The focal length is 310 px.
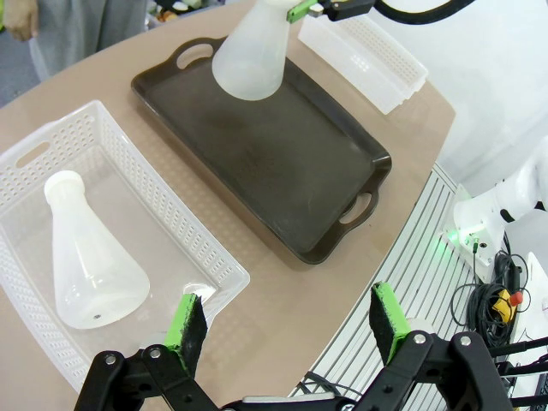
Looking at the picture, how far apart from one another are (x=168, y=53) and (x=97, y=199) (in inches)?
11.72

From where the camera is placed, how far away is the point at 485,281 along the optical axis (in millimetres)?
774

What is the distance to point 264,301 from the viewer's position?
1.259ft

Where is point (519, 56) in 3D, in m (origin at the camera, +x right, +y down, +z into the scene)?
(1.087, -0.679, 0.931)

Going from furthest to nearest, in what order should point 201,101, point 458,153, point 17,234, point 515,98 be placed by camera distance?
point 458,153
point 515,98
point 201,101
point 17,234

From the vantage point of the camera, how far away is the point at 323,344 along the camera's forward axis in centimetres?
38.8

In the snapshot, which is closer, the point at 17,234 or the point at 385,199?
the point at 17,234

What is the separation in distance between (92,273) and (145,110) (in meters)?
0.273

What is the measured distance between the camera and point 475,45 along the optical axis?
3.462 feet

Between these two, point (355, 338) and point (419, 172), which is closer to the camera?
point (355, 338)

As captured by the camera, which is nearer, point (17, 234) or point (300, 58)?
point (17, 234)

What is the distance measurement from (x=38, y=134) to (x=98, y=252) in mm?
161

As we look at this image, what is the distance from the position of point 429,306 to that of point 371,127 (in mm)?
443

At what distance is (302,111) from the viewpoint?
52.8 centimetres

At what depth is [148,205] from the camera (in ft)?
1.224

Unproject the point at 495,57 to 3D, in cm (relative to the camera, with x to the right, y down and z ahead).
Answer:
(100.3, -68.6, 102.2)

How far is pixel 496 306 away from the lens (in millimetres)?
688

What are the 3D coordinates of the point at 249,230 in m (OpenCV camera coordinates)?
(-0.032, 0.028, 0.413)

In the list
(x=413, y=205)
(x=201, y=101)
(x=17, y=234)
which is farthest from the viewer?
(x=413, y=205)

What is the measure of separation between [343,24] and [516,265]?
3.214 feet

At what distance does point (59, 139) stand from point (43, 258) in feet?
0.476

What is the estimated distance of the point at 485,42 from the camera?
100.9 centimetres

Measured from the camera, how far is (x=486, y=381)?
0.066 meters
